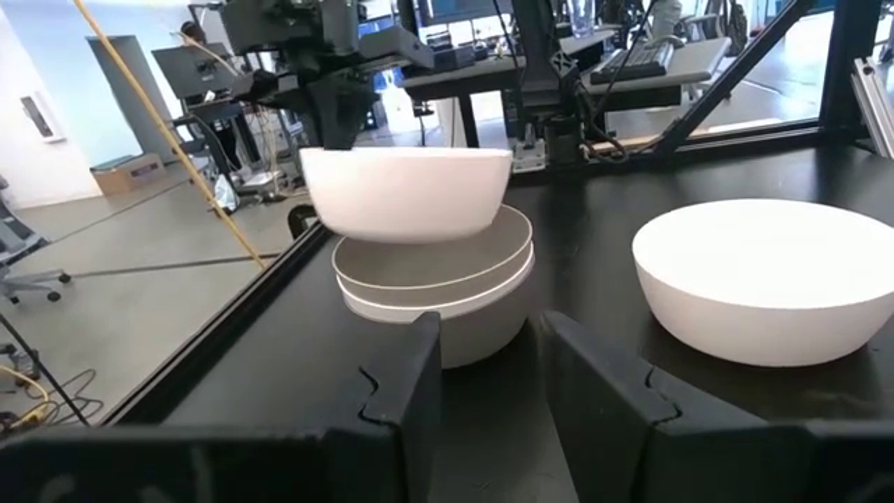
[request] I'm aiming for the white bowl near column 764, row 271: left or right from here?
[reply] right
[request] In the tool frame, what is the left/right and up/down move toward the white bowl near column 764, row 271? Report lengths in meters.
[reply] 0.240 m to the right and 0.079 m down
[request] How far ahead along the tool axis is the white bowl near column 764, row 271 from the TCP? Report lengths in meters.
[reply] around 0.236 m
